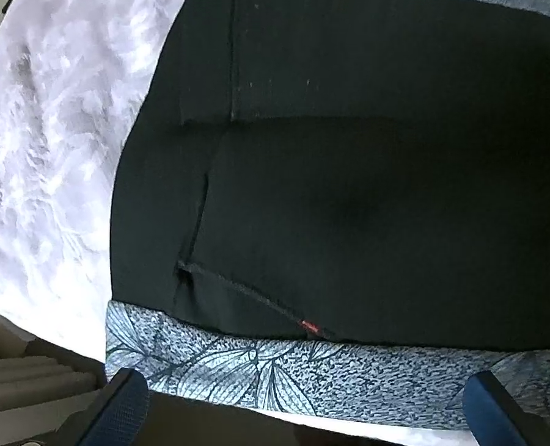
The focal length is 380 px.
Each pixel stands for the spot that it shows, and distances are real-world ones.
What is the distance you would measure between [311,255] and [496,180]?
4.61 inches

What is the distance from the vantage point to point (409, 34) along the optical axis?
0.811 feet

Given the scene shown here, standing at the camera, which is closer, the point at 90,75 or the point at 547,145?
the point at 547,145

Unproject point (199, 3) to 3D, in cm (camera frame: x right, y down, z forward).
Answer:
(-7.2, -20.2, 29.8)

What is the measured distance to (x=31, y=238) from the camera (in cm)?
27.6

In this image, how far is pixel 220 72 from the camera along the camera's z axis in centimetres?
26.9

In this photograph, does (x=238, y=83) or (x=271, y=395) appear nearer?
(x=271, y=395)

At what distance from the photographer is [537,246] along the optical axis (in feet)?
0.555

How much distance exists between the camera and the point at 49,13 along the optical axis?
1.154 ft

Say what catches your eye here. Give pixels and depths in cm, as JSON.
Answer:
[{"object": "pale lilac bedspread", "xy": [56, 122], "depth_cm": 29.9}, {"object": "small red tag", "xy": [309, 325], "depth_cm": 19.2}]

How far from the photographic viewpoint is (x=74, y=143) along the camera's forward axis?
28.6 cm

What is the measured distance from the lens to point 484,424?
8.1 centimetres

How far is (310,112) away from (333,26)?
0.085 metres

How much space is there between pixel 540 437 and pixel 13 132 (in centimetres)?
44.0

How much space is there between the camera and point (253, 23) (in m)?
0.277

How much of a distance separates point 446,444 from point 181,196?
0.219 m

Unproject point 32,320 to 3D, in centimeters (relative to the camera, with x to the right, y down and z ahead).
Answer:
(-21.3, 7.7, 27.0)
